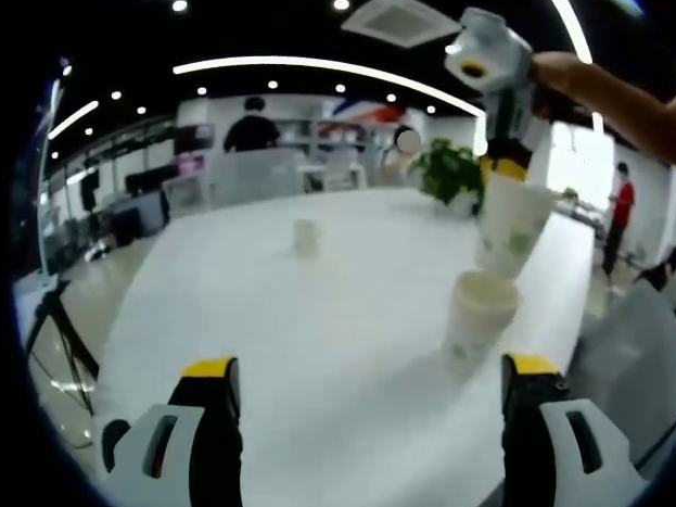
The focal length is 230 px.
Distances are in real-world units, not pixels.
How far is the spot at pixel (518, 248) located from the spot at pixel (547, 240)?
The distance is about 0.815 m.
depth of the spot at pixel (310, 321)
I'd say 0.311 m.
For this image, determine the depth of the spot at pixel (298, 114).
Approximately 4.539 m.
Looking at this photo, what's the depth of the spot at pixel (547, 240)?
0.622 m.
